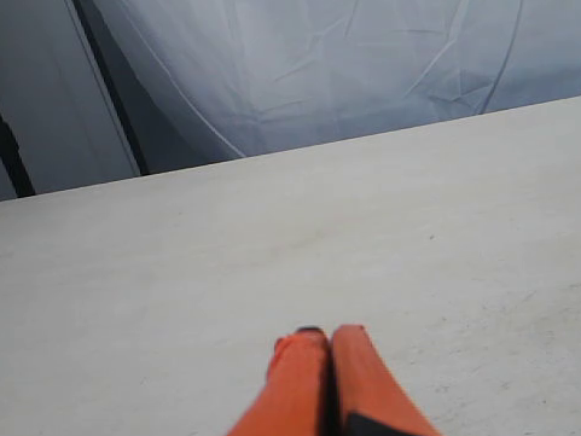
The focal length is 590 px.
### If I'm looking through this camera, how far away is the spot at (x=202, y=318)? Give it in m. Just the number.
0.469

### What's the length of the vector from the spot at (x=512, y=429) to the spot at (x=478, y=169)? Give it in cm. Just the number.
31.4

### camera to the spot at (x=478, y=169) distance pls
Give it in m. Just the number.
0.585

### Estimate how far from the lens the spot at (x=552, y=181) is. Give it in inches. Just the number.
21.2

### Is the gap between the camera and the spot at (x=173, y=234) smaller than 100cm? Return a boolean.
true

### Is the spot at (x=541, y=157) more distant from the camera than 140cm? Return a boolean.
false

